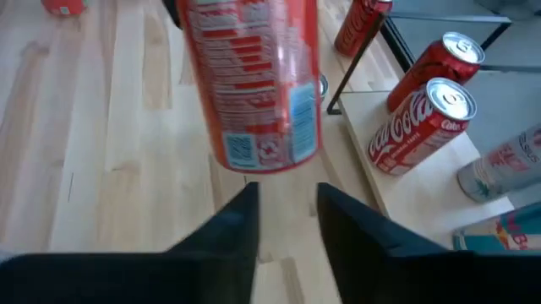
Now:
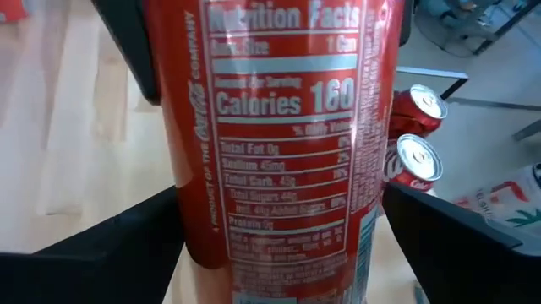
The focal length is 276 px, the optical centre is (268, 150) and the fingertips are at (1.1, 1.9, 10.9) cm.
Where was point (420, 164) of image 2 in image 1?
[451, 105]
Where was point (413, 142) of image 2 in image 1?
[445, 85]
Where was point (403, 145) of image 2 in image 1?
[433, 88]
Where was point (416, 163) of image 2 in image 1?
[447, 104]
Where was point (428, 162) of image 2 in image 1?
[460, 103]
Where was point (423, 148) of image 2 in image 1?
[456, 91]
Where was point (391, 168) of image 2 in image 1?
[421, 110]
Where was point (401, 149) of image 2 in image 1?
[431, 92]
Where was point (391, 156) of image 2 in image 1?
[420, 99]
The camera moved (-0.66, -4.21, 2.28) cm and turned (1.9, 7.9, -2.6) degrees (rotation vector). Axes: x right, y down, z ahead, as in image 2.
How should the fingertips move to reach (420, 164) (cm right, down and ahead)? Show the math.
Same point in image 1: (451, 105)
Lens distortion: small
With the camera's turn undone = (451, 105) rotated by (-1.9, -7.9, 2.6) degrees = (401, 124)
Shift in y = 124 - 164 = -40 px
Pixels from centre = 124 - 150 = -26 px
Depth = (focal length * move down - pixels from centre * move ahead) / shift = (276 * (-4.21) - (-26) * 2.28) / (-40) = (-1161.96 - (-59.28)) / (-40) = -1102.68 / (-40) = 27.6 cm
Right of the camera ~ 15.4 cm
Down from the camera ~ 1.4 cm
Offset = (right, down, depth) - fingertips = (15.4, 1.4, 27.6) - (1.1, 1.9, 10.9) = (14.3, -0.5, 16.7) cm
Between the fingers? no
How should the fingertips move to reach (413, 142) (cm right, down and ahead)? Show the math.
Same point in image 1: (445, 85)
Lens distortion: small
With the camera's turn undone = (445, 85) rotated by (-1.9, -7.9, 2.6) degrees = (397, 106)
Shift in y = 106 - 142 = -36 px
Pixels from centre = 106 - 150 = -44 px
Depth = (focal length * move down - pixels from centre * move ahead) / shift = (276 * (-4.21) - (-44) * 2.28) / (-36) = (-1161.96 - (-100.32)) / (-36) = -1061.64 / (-36) = 29.5 cm
Right of the camera ~ 15.7 cm
Down from the camera ~ -0.9 cm
Offset = (right, down, depth) - fingertips = (15.7, -0.9, 29.5) - (1.1, 1.9, 10.9) = (14.6, -2.8, 18.6) cm
Between the fingers? no
